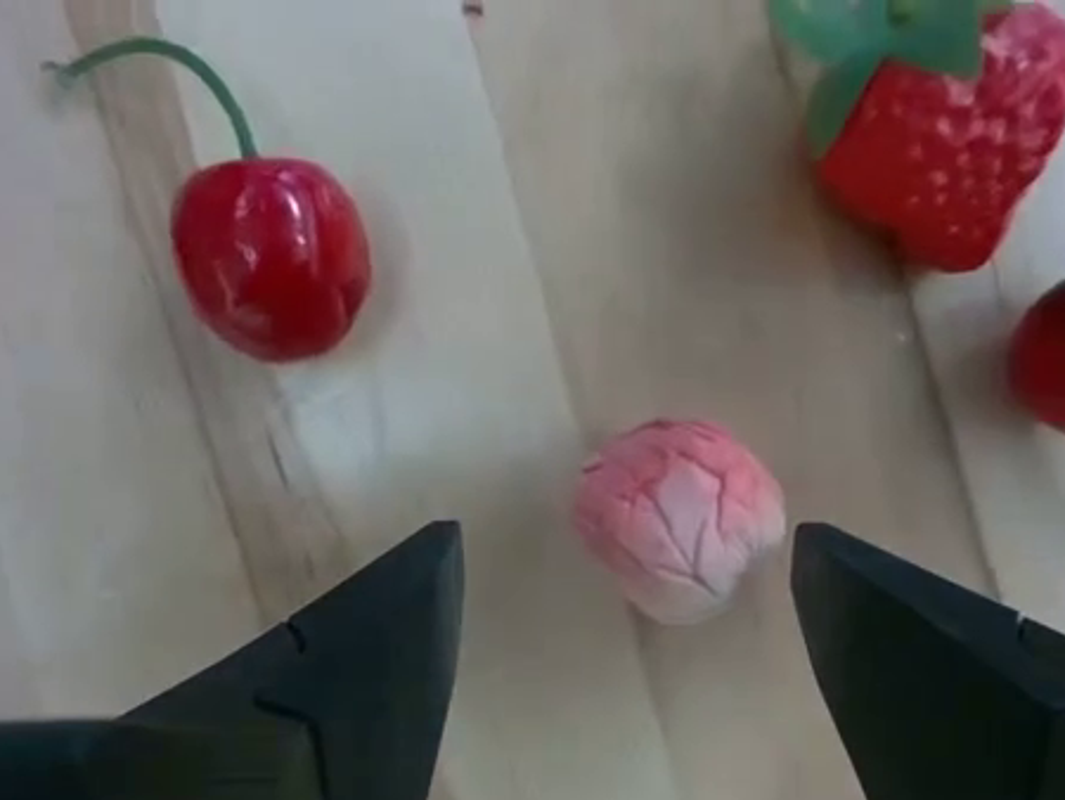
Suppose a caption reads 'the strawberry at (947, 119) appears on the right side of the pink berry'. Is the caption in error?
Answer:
no
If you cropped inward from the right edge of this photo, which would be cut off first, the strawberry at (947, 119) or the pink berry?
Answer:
the strawberry
